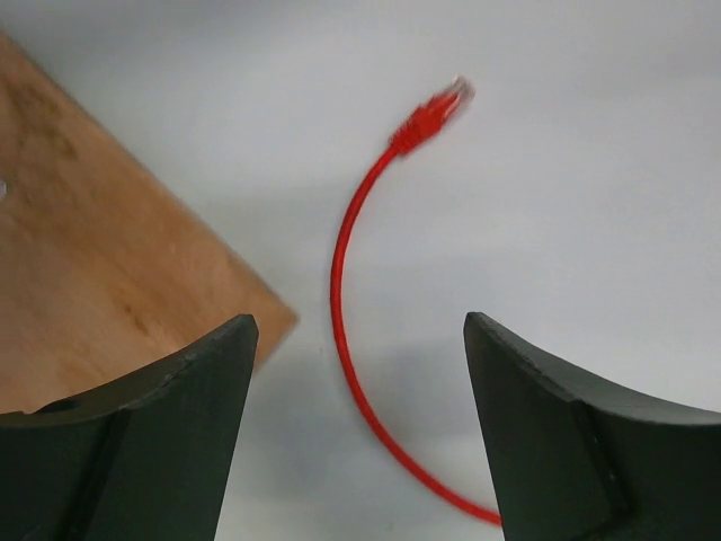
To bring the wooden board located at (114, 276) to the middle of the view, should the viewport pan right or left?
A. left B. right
A. left

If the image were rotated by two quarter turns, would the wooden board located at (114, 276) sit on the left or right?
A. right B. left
A. right

